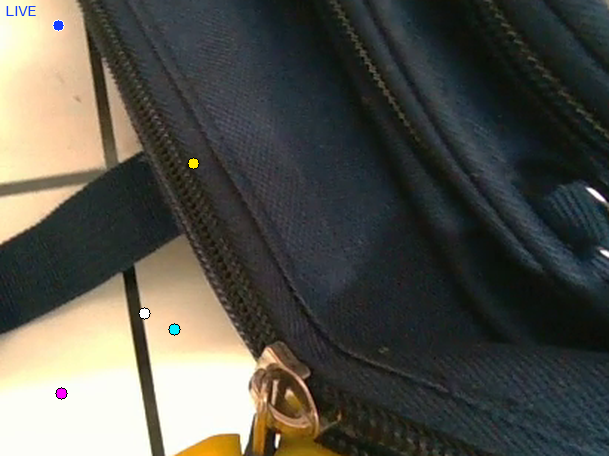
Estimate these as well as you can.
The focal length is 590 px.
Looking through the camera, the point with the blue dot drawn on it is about 17.6 centimeters away.
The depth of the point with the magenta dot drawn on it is 15.6 centimeters.
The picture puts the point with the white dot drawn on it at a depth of 16.5 centimeters.
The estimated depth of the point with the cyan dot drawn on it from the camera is 16.6 centimeters.
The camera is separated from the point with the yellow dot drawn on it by 10.9 centimeters.
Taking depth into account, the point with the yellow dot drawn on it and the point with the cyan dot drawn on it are 7.2 centimeters apart.
